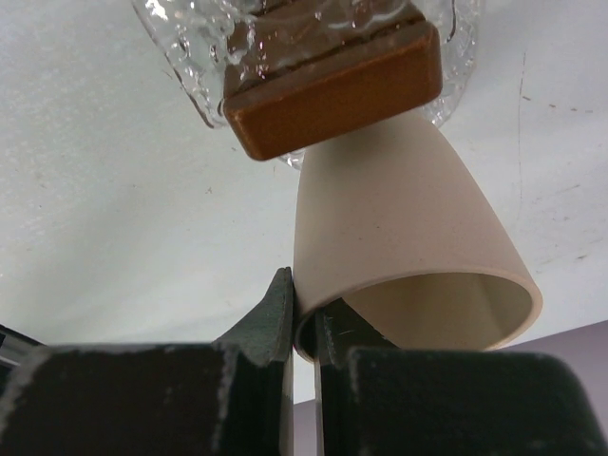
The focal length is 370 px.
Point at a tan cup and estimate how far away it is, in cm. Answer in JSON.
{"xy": [402, 237], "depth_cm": 10.4}
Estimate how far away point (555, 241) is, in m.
0.304
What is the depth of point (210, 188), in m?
0.215
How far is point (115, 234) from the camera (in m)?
0.231
